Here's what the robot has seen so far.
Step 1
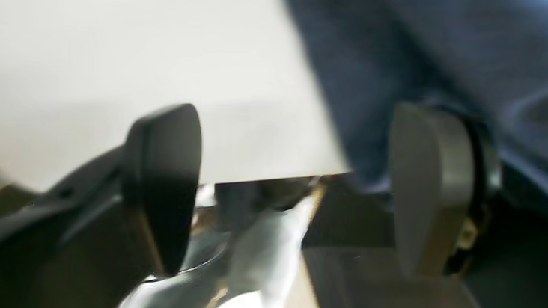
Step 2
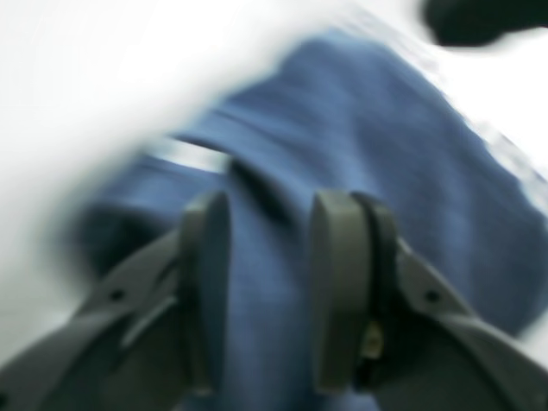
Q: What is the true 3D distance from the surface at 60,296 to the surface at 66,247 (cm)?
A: Just about 2.0 cm.
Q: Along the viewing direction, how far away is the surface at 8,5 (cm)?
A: 22.0 cm.
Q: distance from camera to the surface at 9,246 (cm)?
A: It's 18.9 cm away.
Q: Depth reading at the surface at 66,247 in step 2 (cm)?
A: It's roughly 19.4 cm from the lens.
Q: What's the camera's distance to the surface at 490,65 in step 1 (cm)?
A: Approximately 13.4 cm.
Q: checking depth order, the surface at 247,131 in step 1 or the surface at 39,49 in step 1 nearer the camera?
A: The surface at 247,131 in step 1, I think.
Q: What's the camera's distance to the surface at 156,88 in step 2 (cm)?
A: I'd estimate 22.8 cm.
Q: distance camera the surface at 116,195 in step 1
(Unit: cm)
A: I'd say 8.1 cm.
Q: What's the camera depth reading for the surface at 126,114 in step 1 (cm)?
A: 22.9 cm, roughly.
